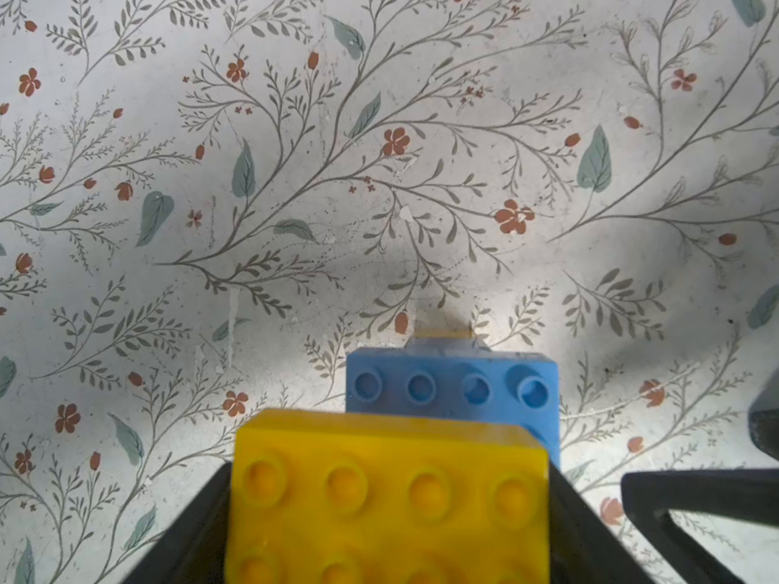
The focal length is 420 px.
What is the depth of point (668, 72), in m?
0.219
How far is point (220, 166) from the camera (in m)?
0.247
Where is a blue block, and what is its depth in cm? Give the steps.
Position in the image: (497, 394)
Edge pixels: (347, 358), (558, 412)
Apparent span = √((558 − 347)² + (412 − 358)²) = 218 px
True span ≈ 6.3 cm
Depth = focal length × true span ÷ apparent span = 420 × 6.3 ÷ 218 = 12.1 cm
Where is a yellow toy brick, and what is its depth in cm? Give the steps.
Position in the image: (390, 514)
Edge pixels: (231, 505), (547, 526)
Apparent span = √((547 − 231)² + (526 − 505)²) = 317 px
True span ≈ 5.8 cm
Depth = focal length × true span ÷ apparent span = 420 × 5.8 ÷ 317 = 7.7 cm
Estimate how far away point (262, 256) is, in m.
0.238
